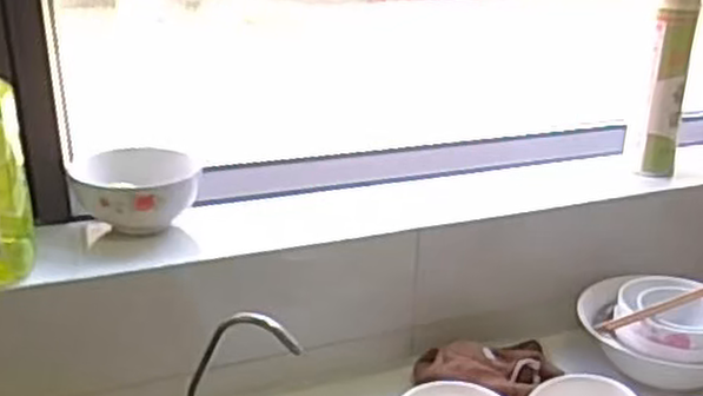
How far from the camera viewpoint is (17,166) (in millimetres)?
848

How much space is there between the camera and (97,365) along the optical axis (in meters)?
0.891

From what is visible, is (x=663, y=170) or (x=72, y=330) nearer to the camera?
(x=72, y=330)

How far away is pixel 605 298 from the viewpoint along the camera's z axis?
1111 millimetres

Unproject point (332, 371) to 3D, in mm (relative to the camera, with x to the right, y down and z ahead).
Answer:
(-23, 212, 1058)

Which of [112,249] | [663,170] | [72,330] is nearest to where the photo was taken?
[72,330]

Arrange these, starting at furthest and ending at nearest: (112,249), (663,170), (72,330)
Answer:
(663,170) > (112,249) > (72,330)

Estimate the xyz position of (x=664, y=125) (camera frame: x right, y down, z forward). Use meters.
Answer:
(0.433, -0.098, 1.215)

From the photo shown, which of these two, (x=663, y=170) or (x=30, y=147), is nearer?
(x=30, y=147)

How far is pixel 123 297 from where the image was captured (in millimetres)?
900

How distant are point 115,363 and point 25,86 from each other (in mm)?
300

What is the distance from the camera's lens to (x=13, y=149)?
84.2cm

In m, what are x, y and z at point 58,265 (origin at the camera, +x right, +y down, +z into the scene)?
(-0.294, 0.071, 0.909)

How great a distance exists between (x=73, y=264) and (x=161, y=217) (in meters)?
0.110

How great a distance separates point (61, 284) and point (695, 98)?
4.210 feet

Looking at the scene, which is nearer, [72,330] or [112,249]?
[72,330]

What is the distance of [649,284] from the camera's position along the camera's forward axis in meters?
1.113

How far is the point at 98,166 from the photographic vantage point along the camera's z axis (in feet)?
3.394

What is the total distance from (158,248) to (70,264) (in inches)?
4.23

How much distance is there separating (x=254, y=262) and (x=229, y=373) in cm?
13.5

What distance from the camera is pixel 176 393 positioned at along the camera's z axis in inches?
35.31

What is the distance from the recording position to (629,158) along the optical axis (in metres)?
1.251

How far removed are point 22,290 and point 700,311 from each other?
78.2cm
